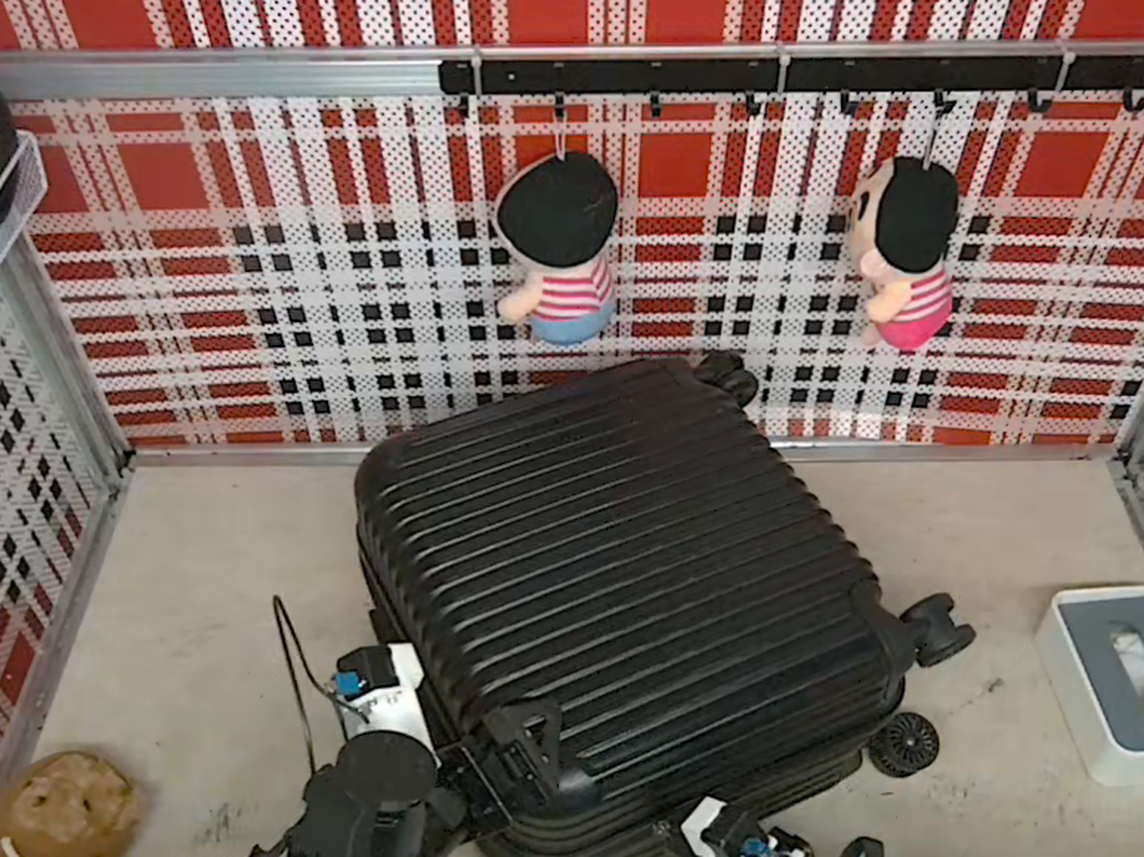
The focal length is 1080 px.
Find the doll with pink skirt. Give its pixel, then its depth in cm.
(908, 214), 97.6 cm
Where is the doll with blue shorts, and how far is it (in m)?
(553, 210), 0.939 m
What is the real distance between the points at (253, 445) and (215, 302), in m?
0.207
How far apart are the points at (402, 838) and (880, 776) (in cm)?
52.7
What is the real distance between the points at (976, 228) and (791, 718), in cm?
57.9
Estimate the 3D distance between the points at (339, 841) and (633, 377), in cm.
56.1
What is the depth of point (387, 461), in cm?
92.6
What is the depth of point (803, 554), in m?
0.858
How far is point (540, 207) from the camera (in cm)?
94.3
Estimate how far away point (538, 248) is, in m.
0.972
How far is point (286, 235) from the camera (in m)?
1.069
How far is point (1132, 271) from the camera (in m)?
1.104
